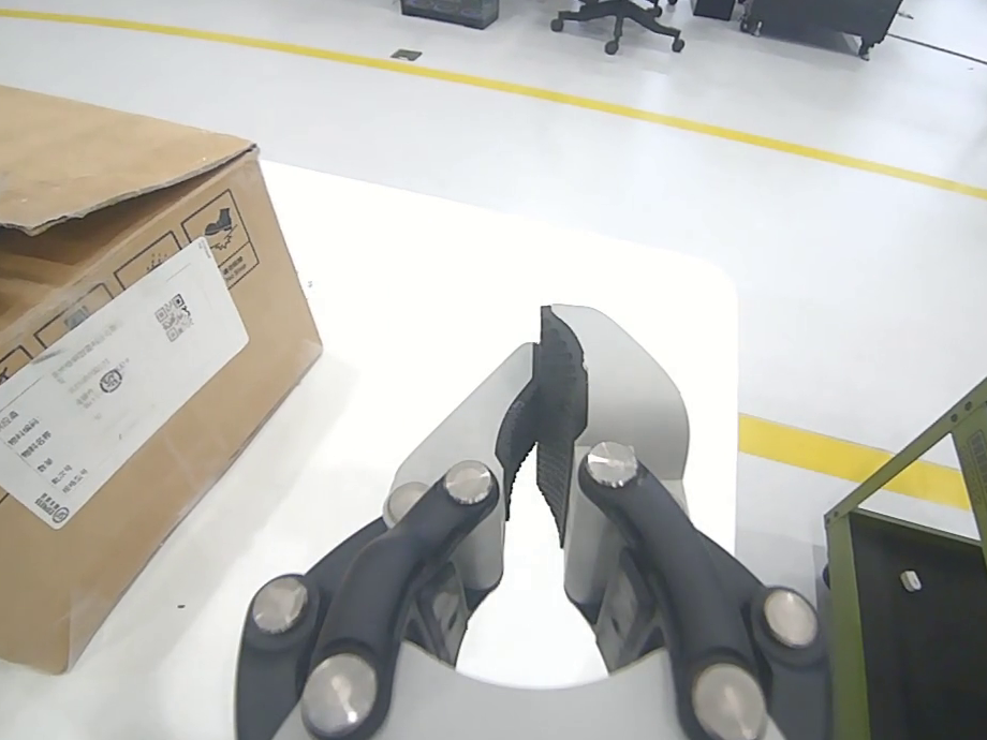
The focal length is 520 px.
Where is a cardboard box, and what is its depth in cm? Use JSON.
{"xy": [129, 325], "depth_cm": 22.8}
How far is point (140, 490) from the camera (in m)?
0.261
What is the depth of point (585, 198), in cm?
163.4
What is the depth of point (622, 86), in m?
2.237
